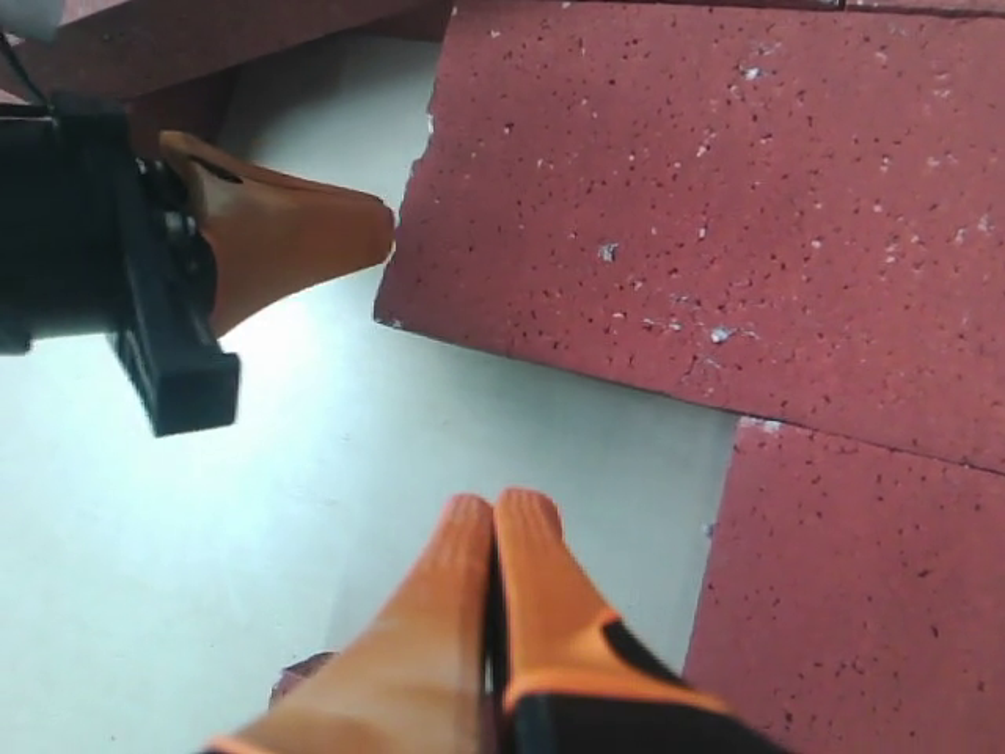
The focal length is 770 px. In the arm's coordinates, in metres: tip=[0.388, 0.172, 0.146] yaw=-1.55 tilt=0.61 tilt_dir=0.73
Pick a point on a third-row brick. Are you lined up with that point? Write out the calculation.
Third-row brick: at (856, 605)
Going straight down, the gripper lands at: (684, 480)
Gap right in the picture ~ 0.051 m
Gap up in the picture ~ -0.026 m
Picture right, in the arm's axes = (cos(yaw), sin(yaw)) = (cos(-1.55), sin(-1.55)) = (0.021, -1.000)
Picture up, in the arm's axes = (-sin(yaw), cos(yaw)) = (1.000, 0.021)
Move = gap right * picture right + gap up * picture up = 0.051 * (0.021, -1.000) + (-0.026) * (1.000, 0.021) = (-0.025, -0.052) m
Target = tip + move = (0.388, 0.172) + (-0.025, -0.052) = (0.363, 0.120) m
Distance to move = sqrt((-0.025)**2 + (-0.052)**2) = 0.058 m
Lined up (within 0.02 m)? 0.058 >= 0.02, so no
